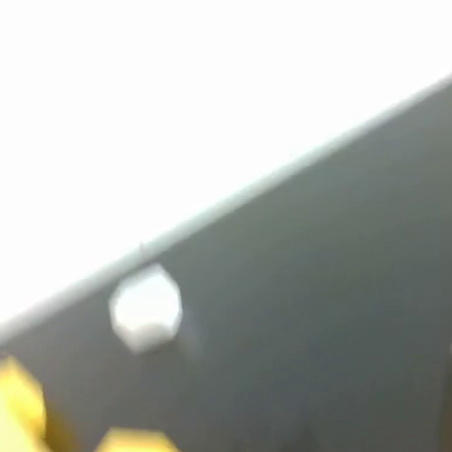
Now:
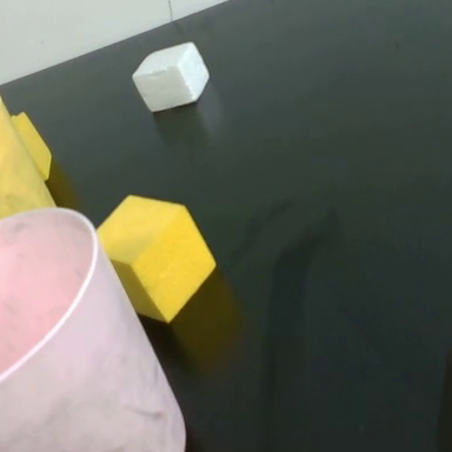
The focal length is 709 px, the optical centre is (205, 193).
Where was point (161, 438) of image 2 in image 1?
out of view
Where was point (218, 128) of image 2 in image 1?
[193, 350]
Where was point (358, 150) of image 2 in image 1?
[319, 355]
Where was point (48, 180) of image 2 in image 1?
[46, 435]
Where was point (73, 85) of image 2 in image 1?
[58, 323]
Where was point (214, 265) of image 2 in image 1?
out of view
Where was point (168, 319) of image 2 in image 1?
out of view
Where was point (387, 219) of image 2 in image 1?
[355, 427]
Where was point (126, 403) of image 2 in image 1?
out of view
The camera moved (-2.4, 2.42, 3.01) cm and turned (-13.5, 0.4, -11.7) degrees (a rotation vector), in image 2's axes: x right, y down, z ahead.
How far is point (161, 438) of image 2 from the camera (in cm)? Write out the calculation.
Match in image 1: out of view, so can't triangulate
Estimated depth ≈ 21.5 cm
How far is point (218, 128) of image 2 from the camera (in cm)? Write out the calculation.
Match in image 1: (193, 350)
Lens distortion: small
With the camera's turn undone = (193, 350) rotated by (13.5, -0.4, 11.7) degrees = (174, 176)
Disparity in y = 176 - 128 = 48 px
Pixels from centre = 176 - 193 = -17 px
Depth = (focal length × move down - pixels from centre × move ahead) / disparity = (709 × 2.42 - (-17) × 3.01) / 48 = (1715.78 - (-51.17)) / 48 = 1766.95 / 48 = 36.8 cm
